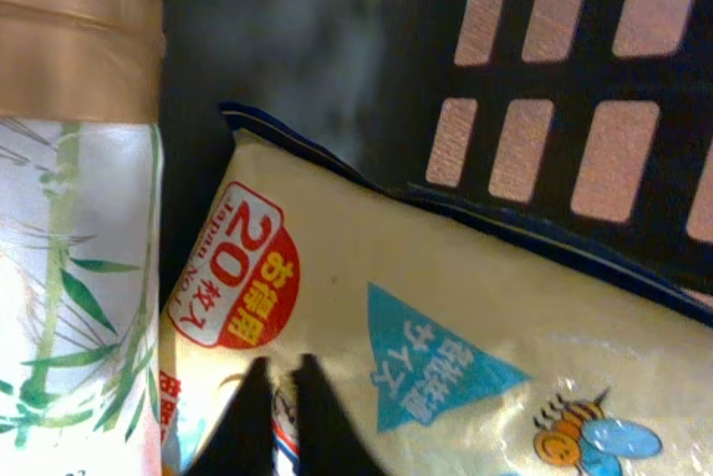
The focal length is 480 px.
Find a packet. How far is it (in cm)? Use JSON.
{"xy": [511, 370], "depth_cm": 8.5}
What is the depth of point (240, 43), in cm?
13.5
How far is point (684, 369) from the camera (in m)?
0.076
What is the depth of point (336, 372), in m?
0.100
